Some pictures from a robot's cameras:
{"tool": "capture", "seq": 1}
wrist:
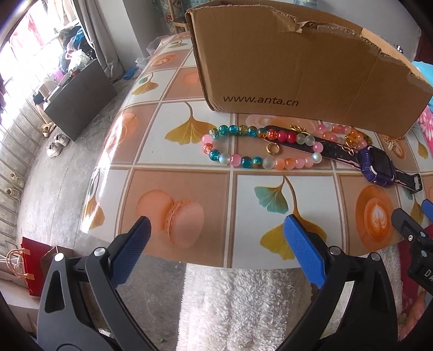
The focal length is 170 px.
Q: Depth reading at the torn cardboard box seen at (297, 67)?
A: 4.3 inches.
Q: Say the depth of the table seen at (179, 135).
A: 6.6 inches.
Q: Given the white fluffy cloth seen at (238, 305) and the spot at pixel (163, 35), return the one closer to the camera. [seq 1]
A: The white fluffy cloth seen at (238, 305).
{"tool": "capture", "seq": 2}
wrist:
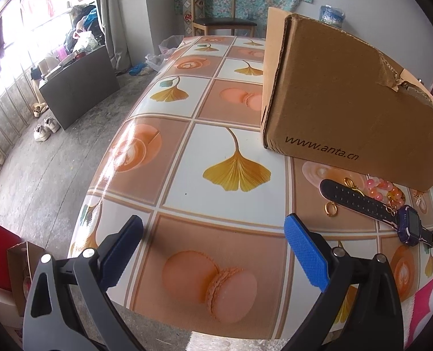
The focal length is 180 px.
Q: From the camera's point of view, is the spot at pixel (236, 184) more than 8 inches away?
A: No.
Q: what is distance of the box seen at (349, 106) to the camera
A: 3.4 inches.
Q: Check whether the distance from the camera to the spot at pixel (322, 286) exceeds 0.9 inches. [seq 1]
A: Yes.
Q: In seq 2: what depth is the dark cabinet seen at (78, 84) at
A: 30.6 inches.
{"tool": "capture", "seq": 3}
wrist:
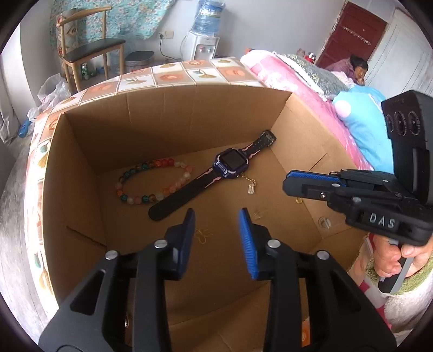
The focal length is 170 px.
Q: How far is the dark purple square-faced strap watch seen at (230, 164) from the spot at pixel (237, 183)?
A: 1.2 inches.
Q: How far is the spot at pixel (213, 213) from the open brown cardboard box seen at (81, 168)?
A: 6.7 inches.
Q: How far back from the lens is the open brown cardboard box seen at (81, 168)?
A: 5.4 inches.
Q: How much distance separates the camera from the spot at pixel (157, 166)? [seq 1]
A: 5.9 inches.
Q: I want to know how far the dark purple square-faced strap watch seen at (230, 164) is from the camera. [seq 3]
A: 9.3 inches.
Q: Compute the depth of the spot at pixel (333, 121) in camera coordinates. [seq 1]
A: 6.0 inches.
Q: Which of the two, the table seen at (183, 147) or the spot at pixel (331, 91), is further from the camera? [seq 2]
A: The table seen at (183, 147).
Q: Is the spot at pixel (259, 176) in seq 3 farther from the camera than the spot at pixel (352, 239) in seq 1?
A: Yes.
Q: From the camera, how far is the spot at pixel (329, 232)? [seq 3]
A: 8.1 inches.
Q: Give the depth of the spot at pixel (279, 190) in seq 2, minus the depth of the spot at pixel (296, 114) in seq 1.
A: -1.1 inches.
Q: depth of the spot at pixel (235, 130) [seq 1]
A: 6.0 inches.
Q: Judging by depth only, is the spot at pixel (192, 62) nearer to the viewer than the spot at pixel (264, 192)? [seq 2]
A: No.
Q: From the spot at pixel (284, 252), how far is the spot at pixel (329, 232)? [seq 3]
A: 8.1 inches.
